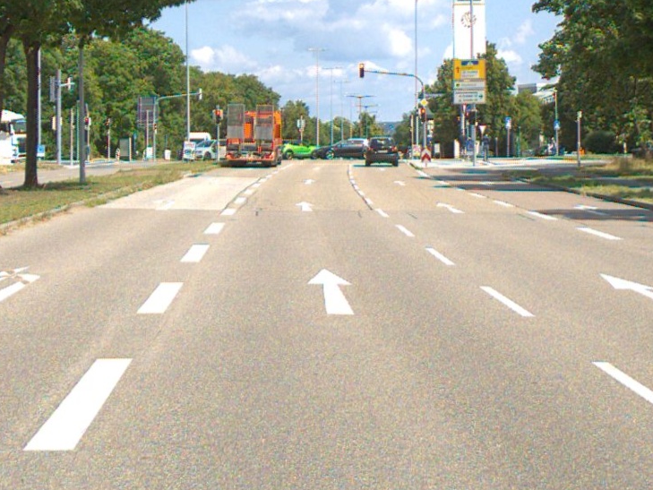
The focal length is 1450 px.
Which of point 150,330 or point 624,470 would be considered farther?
point 150,330

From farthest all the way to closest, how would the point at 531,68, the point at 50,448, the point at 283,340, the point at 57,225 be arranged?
the point at 531,68 → the point at 57,225 → the point at 283,340 → the point at 50,448

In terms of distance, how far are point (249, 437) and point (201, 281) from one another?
8794 mm

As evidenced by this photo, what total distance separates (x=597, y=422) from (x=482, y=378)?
5.11 ft

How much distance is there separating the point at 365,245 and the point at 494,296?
6780 mm

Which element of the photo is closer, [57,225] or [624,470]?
[624,470]

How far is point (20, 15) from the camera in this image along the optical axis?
3674cm

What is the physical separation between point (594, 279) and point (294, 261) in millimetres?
4073

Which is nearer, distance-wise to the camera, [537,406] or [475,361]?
[537,406]

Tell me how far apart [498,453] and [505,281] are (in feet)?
31.6

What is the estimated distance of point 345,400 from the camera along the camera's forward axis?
28.5ft

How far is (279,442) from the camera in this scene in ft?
24.6

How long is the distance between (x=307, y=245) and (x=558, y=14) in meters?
41.2

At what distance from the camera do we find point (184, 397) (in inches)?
344

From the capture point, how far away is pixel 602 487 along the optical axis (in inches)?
260

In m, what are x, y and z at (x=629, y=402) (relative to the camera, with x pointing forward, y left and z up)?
(8.83, -1.83, -0.90)

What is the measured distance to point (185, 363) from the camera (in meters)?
10.1

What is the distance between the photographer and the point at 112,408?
327 inches

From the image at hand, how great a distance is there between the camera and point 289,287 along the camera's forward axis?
51.3 feet

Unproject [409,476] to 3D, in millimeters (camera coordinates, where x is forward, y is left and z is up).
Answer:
(6628, -376, -990)

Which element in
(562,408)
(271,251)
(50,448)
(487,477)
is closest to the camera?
(487,477)

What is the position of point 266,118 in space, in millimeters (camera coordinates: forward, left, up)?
(75899, 3140, 6343)

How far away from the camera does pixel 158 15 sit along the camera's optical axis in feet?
148
